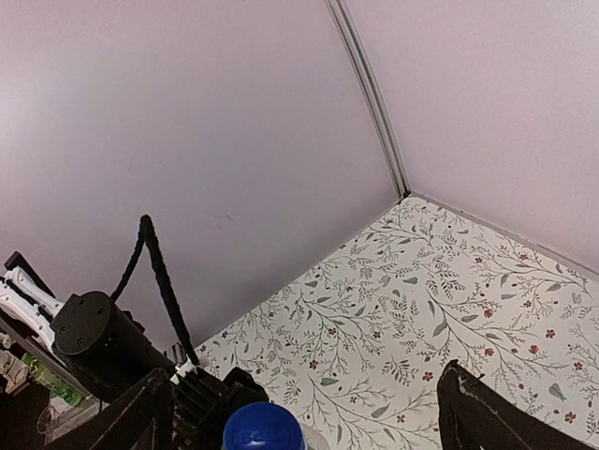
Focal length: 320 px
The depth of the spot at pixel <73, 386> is 61.4 centimeters.
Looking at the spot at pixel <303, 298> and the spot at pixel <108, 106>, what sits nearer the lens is the spot at pixel <108, 106>.
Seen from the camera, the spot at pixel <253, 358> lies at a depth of 60.8 centimeters.
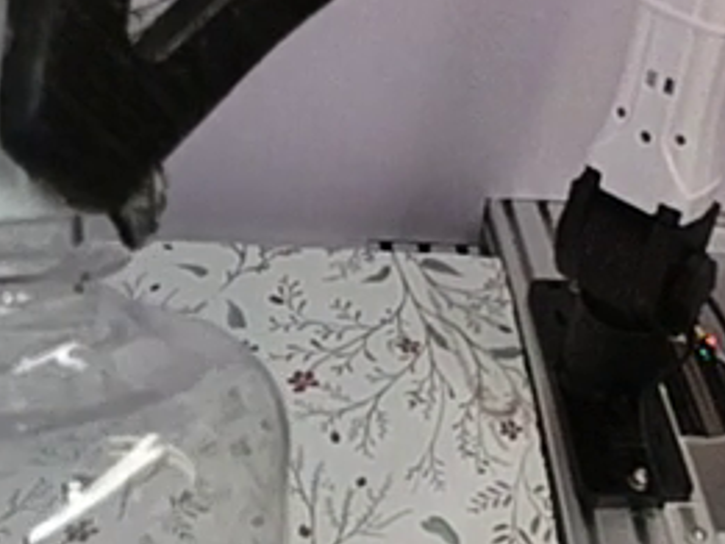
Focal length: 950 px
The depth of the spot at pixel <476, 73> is 70.5 centimeters.
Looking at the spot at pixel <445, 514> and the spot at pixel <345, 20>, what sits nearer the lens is the spot at pixel <445, 514>.
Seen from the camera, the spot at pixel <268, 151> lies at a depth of 73.0 centimeters.
